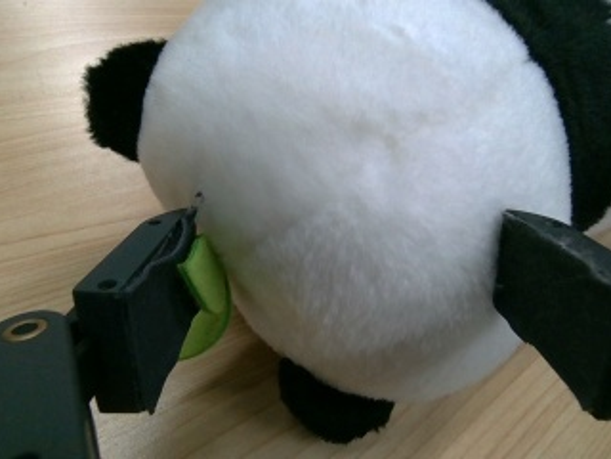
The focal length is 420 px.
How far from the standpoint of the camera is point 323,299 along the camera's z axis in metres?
0.100

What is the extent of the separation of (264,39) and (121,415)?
11.6 cm

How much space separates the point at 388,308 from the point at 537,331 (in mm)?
32

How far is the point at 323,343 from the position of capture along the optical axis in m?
0.105

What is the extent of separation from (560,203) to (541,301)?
0.047 metres

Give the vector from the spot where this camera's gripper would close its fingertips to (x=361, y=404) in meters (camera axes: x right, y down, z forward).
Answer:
(0.008, 0.053, 0.018)

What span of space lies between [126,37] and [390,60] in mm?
225

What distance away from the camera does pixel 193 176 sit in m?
0.098

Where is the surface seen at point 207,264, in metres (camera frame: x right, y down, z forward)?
(-0.021, 0.008, 0.090)

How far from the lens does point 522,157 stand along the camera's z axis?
0.104 meters

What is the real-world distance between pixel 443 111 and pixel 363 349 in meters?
0.061

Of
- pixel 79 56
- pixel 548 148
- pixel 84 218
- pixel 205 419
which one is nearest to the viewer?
pixel 548 148

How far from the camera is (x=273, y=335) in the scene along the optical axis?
11.4 cm

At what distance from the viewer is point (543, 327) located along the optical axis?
77mm

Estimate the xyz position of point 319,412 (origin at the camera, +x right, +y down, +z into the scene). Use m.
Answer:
(0.004, 0.057, 0.129)

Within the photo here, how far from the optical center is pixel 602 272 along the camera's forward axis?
0.066m

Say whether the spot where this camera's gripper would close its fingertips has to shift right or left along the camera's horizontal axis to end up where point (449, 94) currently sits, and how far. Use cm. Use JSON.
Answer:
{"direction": "right", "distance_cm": 2.4}

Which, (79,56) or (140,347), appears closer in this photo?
(140,347)

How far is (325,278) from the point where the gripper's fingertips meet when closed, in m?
0.018

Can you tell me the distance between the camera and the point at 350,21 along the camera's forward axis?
0.099m

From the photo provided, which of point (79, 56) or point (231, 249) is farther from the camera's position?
point (79, 56)

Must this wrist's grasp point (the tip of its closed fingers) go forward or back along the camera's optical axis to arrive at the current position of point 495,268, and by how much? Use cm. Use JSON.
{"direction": "back", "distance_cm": 2.3}

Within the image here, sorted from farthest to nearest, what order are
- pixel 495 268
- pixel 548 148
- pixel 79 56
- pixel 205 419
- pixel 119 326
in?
pixel 79 56, pixel 205 419, pixel 548 148, pixel 495 268, pixel 119 326

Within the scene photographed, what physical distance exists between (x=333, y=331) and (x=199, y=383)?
6.1cm

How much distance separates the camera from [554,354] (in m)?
0.075

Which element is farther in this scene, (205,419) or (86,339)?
(205,419)

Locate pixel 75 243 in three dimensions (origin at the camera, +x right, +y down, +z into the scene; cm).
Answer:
(-8.9, 0.6, 16.0)
